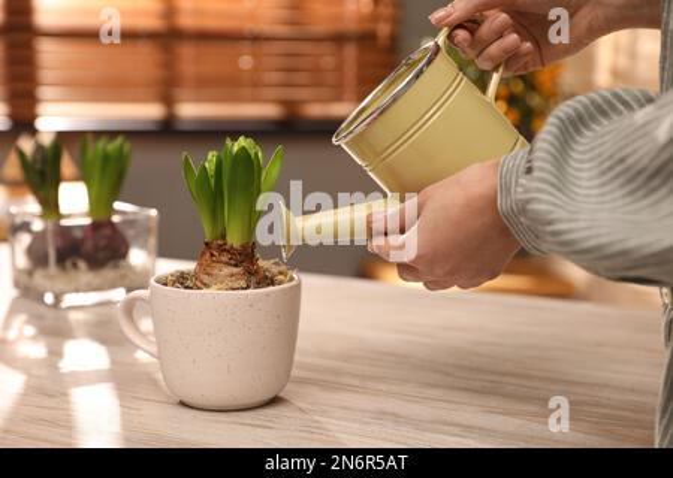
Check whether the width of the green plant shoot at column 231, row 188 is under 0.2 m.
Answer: Yes
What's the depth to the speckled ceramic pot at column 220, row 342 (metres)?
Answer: 1.012 m
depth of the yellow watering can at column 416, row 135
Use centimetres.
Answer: 102.7 cm
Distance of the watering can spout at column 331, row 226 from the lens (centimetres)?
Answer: 101.7 cm
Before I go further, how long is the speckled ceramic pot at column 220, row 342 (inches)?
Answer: 4.7 in
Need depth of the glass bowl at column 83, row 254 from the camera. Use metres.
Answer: 1.366 m
